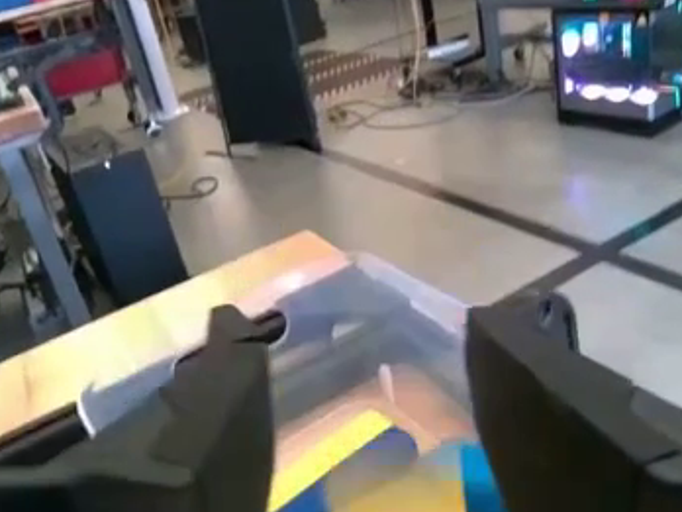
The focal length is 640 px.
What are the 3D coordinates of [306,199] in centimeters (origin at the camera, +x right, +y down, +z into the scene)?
(-14.8, -23.8, 266.9)

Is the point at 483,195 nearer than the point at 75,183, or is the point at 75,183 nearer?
the point at 75,183

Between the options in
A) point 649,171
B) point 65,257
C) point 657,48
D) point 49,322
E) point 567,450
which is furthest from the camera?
point 657,48

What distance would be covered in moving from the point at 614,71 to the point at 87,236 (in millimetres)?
2154

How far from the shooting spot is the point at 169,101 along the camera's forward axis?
4215 millimetres

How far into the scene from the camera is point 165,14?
4.828 meters

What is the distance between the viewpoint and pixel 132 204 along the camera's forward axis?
6.561ft

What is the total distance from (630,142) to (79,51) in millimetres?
3064

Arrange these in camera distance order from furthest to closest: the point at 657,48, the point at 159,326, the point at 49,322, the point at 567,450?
the point at 657,48
the point at 49,322
the point at 159,326
the point at 567,450

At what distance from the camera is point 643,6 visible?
2444 mm

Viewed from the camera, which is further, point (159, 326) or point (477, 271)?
point (477, 271)

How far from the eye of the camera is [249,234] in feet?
8.144

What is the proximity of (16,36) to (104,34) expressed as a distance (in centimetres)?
51.8

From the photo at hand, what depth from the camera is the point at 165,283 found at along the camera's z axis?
2.142 meters

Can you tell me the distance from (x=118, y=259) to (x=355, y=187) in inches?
41.33

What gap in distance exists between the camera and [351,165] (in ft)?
9.562

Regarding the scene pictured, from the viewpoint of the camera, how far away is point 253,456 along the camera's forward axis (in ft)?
0.268

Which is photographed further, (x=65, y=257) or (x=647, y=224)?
(x=647, y=224)

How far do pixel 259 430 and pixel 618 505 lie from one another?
44 millimetres

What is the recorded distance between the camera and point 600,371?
8.0 centimetres

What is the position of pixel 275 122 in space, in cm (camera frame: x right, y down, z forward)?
(-34.6, -69.2, 329.6)

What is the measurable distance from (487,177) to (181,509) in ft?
8.367

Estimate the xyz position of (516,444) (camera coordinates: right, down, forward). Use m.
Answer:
(0.023, 0.025, 0.086)
